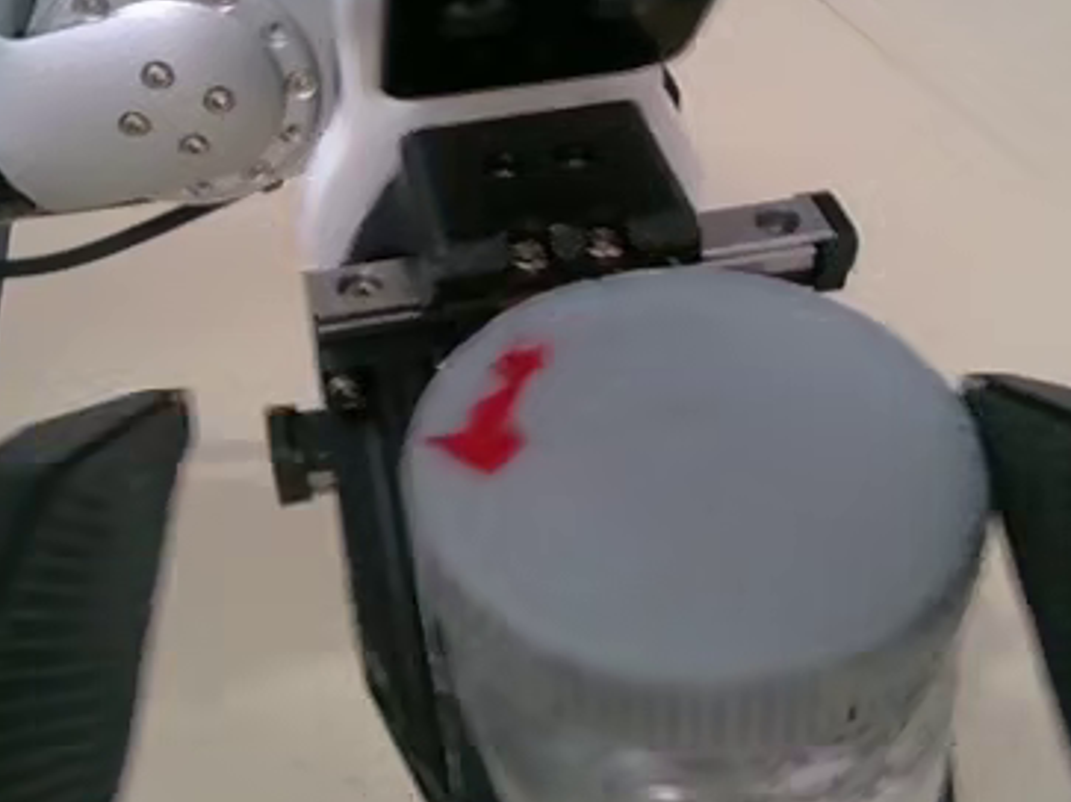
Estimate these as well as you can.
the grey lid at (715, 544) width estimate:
4.6 centimetres
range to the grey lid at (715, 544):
8.9 centimetres
